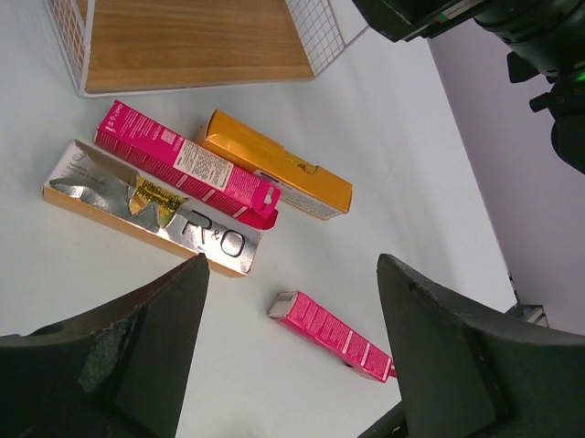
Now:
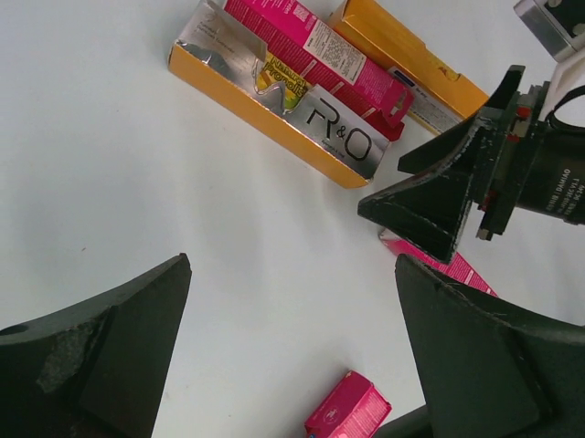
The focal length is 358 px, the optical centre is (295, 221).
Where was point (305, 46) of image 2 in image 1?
[175, 165]
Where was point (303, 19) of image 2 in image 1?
[170, 142]
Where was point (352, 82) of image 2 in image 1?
[222, 189]
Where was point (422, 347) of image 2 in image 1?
on the gripper
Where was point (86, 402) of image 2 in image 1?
on the gripper
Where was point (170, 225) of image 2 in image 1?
hidden
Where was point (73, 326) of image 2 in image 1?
on the gripper
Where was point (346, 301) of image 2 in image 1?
[243, 380]
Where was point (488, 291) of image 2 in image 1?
[368, 345]
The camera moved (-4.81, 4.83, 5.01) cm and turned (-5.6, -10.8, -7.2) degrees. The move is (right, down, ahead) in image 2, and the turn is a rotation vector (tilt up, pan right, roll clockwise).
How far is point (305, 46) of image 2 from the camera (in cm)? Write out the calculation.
In image 1: (175, 165)
Lens distortion: small
Without the rotation = (175, 165) rotated by (5.6, 10.8, 7.2) degrees = (254, 121)
Disparity in y = 121 - 46 = 75 px
Pixels from centre = 121 - 221 = -100 px
Depth = (focal length * move down - pixels from centre * move ahead) / disparity = (358 * 4.83 - (-100) * 5.01) / 75 = (1729.14 - (-501)) / 75 = 2230.14 / 75 = 29.7 cm
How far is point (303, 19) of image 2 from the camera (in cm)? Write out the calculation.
In image 1: (170, 142)
Lens distortion: small
Without the rotation = (170, 142) rotated by (5.6, 10.8, 7.2) degrees = (252, 98)
Disparity in y = 98 - 19 = 79 px
Pixels from centre = 98 - 221 = -123 px
Depth = (focal length * move down - pixels from centre * move ahead) / disparity = (358 * 4.83 - (-123) * 5.01) / 79 = (1729.14 - (-616.23)) / 79 = 2345.37 / 79 = 29.7 cm
